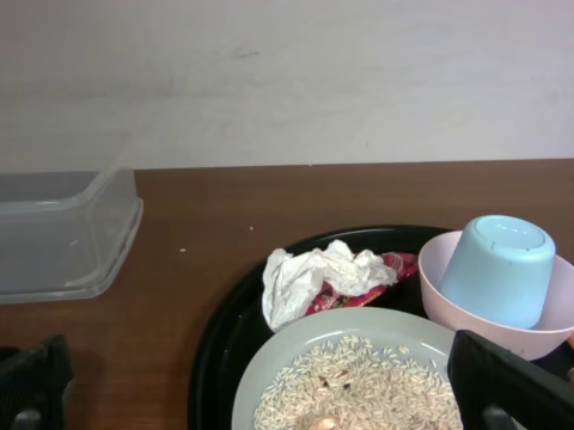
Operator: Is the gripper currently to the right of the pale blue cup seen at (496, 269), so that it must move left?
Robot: nope
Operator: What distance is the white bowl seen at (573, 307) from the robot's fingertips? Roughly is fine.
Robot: ~30 centimeters
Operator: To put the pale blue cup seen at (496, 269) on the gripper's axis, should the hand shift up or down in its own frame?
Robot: down
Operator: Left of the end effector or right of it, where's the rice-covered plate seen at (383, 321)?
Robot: right
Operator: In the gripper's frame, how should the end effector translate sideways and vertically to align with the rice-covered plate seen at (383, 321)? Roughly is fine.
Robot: right: 9 centimeters, down: 14 centimeters
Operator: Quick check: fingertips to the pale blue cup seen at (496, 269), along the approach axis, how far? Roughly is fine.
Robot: ~16 centimeters
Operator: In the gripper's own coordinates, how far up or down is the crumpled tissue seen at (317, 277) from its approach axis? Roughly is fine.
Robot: down: 13 centimeters
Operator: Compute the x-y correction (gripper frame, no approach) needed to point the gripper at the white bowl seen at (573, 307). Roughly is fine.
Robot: right: 23 centimeters, down: 11 centimeters
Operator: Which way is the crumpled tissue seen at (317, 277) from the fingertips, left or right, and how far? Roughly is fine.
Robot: right: 5 centimeters
